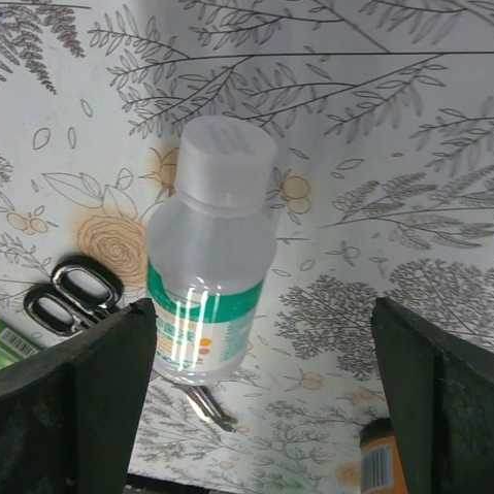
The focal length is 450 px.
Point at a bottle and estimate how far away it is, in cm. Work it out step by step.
Pixel: (211, 238)
Opposite edges: (147, 250), (274, 251)
Size in pixels = √((274 − 147)² + (251 − 250)²) = 127 px
Actual size ≈ 4.3 cm
Depth = focal length × actual size / size in pixels = 450 × 4.3 / 127 = 15.2 cm
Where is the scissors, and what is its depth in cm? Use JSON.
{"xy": [84, 307], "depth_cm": 22.5}
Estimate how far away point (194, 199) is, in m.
0.132
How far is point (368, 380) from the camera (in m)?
0.230
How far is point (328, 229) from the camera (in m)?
0.176
